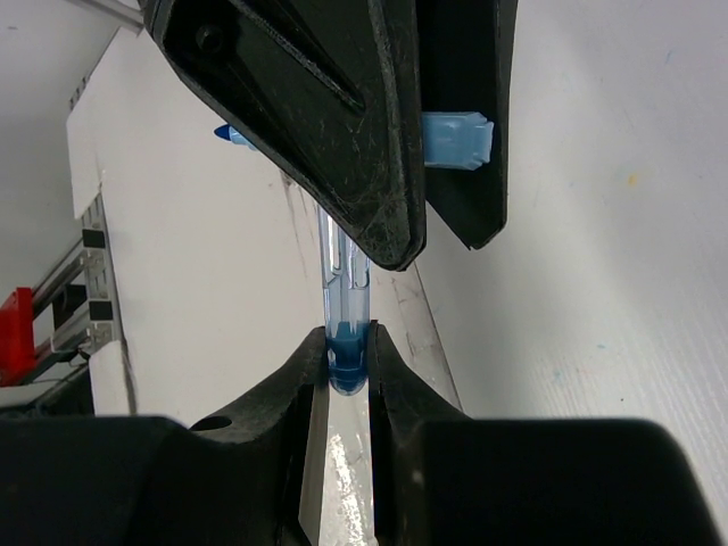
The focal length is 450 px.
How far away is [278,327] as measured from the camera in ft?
1.36

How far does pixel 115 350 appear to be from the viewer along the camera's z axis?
1.995 ft

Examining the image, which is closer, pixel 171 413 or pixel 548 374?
pixel 548 374

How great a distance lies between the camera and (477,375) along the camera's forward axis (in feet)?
0.94

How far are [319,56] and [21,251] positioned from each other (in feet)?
4.47

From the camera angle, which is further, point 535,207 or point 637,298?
point 535,207

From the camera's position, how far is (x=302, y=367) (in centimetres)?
10.4

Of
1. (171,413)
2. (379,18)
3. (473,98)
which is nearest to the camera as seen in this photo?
(379,18)

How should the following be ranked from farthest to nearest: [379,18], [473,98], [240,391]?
1. [240,391]
2. [473,98]
3. [379,18]

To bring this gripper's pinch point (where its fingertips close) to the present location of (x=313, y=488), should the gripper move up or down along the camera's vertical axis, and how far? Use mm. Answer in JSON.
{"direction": "down", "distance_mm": 24}

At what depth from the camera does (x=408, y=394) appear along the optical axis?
0.09 metres

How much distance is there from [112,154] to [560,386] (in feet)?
2.22

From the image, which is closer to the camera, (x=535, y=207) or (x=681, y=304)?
(x=681, y=304)

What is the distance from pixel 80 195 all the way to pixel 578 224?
0.75 metres

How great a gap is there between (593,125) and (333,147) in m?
0.20

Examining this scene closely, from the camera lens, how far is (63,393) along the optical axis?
0.83 metres

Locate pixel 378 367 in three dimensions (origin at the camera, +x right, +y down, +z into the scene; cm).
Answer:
(0.3, 2.1, 10.3)

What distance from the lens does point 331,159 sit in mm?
110

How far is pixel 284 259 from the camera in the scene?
41.0cm

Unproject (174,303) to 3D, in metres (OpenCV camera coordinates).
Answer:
(-0.228, 0.032, 0.532)

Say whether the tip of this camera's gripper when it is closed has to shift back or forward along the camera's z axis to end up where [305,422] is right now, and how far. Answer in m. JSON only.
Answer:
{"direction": "back", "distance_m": 0.067}

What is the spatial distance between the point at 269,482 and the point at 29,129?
1029mm

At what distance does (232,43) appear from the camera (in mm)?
110

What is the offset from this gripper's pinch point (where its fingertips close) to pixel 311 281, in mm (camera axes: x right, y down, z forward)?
(-42, -15, 238)

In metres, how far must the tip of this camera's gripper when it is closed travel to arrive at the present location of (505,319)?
0.16

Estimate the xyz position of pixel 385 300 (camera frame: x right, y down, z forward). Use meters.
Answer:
(0.014, 0.018, 0.331)

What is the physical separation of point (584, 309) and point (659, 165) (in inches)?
3.26
